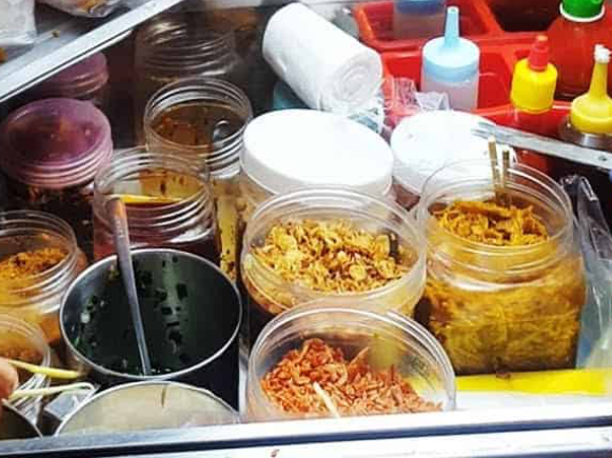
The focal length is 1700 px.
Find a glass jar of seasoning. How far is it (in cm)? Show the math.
Location: (500, 270)
Endpoints: (477, 160), (521, 369)
Span in pixels = sqrt((521 - 477)**2 + (369 - 160)**2) = 214 px
Actual span ~ 14.5 cm
Distance from the camera = focal length * actual span / span in pixels = 1700 * 14.5 / 214 = 115.2 cm
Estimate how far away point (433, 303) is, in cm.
116.5
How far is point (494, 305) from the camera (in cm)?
114.9
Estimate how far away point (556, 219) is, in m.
1.18
